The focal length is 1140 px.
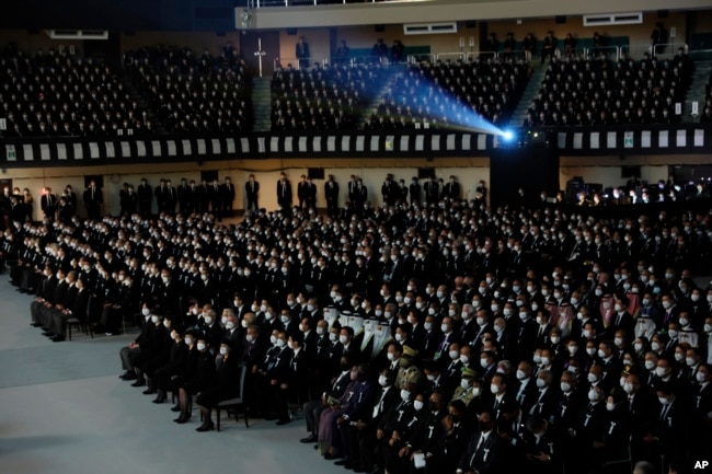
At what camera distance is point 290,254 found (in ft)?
80.6

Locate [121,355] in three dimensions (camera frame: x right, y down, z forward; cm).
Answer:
(-400, 202, 1939)

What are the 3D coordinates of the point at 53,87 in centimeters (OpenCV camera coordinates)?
(-1010, -500, 3794)

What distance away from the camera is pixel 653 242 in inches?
958

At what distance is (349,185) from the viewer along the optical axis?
38.5 metres

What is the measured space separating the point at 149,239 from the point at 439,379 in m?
14.9

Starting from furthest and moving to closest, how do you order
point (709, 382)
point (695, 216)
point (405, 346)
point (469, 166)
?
point (469, 166) > point (695, 216) > point (405, 346) > point (709, 382)

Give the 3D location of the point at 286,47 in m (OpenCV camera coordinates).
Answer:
(-2.78, -7.58, 45.53)

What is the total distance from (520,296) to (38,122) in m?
23.4

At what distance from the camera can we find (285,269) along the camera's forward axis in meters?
23.0

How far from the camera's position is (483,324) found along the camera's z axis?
648 inches

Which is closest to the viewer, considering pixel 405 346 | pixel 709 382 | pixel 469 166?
pixel 709 382

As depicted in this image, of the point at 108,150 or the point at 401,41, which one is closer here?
the point at 108,150

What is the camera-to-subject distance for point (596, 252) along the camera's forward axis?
24016 mm

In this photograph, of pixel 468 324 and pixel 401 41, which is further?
pixel 401 41

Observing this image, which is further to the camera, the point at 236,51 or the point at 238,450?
the point at 236,51

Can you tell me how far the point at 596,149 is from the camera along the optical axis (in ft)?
114

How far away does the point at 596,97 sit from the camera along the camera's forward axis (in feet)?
117

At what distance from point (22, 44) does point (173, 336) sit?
27649mm

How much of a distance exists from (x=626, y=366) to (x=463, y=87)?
25.6 meters

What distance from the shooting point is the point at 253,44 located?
44.7 m

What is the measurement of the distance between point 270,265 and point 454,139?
15.2 meters

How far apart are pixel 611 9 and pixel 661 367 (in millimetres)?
27606
